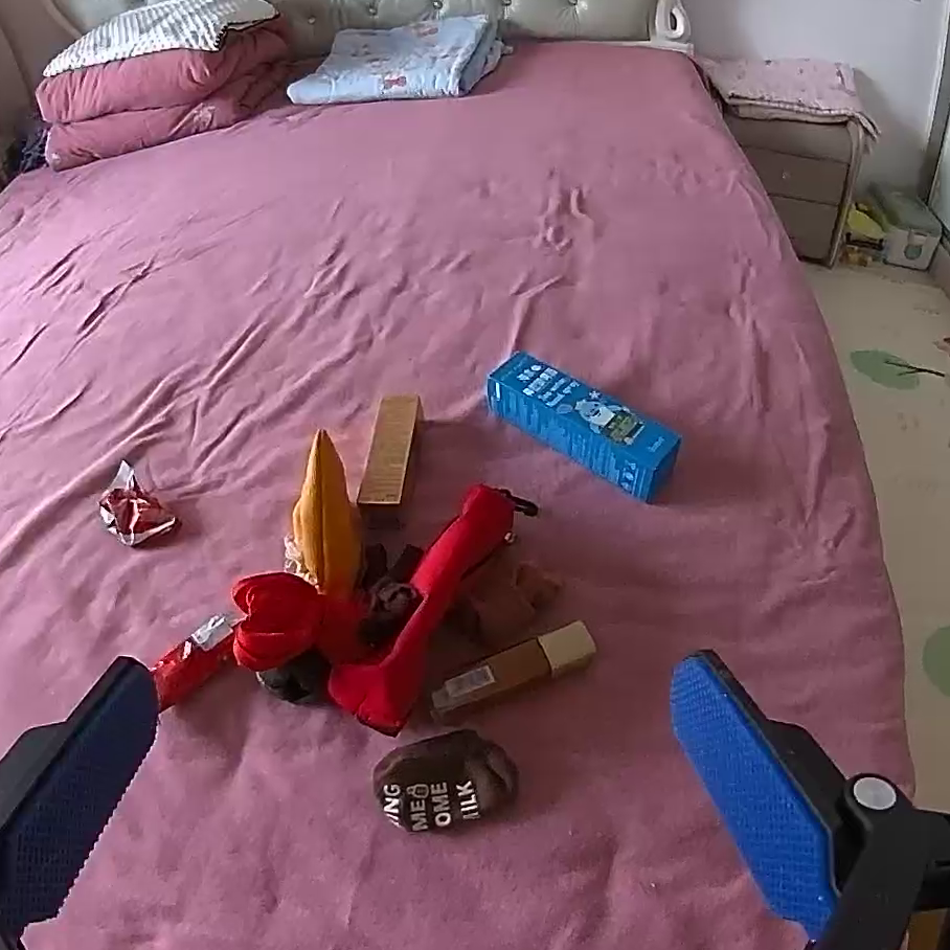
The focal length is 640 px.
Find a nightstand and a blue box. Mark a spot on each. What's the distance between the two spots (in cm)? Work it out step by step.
Nightstand: pixel (805, 165), depth ≈ 131.2 cm
Blue box: pixel (561, 411), depth ≈ 52.7 cm
Gap in the image plane ≈ 118.8 cm
Depth gap = 131.2 − 52.7 = 78.5 cm
Total distance = √(gap in the image plane² + depth gap²) = √(118.8² + 78.5²) = 142.4 cm
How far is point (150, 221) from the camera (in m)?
1.050
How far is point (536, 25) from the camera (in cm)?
141.2
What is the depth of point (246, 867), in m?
0.367
